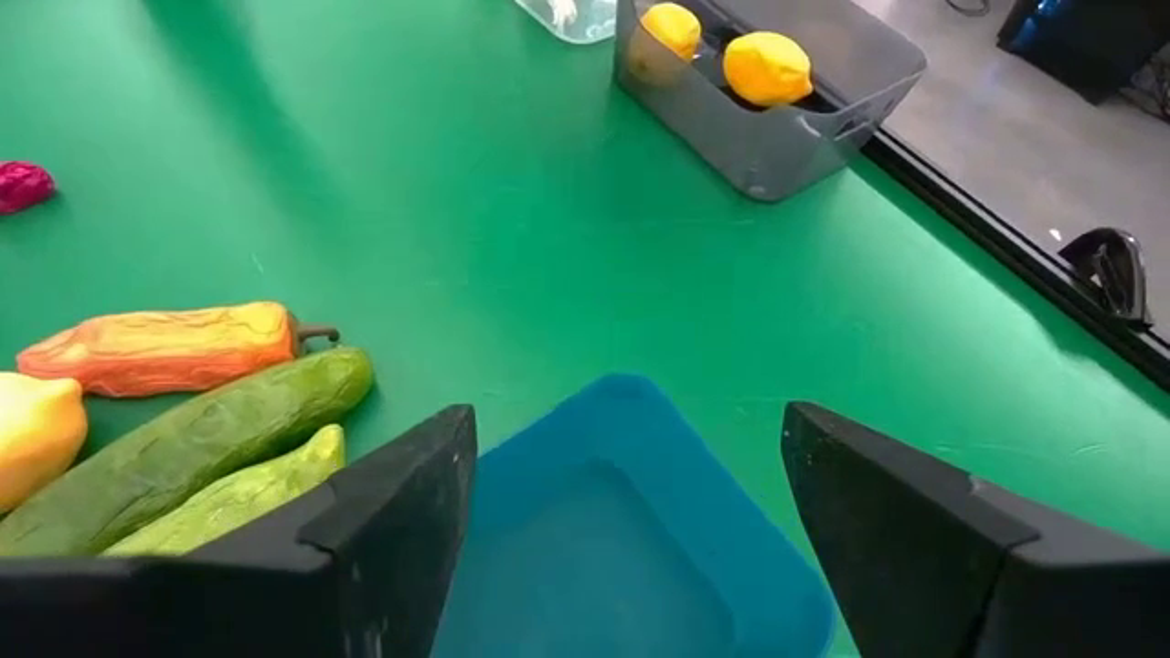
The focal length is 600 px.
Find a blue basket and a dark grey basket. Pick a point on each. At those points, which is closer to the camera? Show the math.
Blue basket: at (622, 530), depth ≈ 28.5 cm
Dark grey basket: at (787, 110), depth ≈ 36.8 cm
Compare the depths: 28.5 < 36.8
Closer to the camera: blue basket
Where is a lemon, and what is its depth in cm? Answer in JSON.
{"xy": [33, 430], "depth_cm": 23.9}
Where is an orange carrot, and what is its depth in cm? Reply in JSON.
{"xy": [165, 348], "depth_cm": 27.9}
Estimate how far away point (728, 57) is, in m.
0.45
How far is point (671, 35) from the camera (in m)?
0.44
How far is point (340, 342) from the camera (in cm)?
32.6
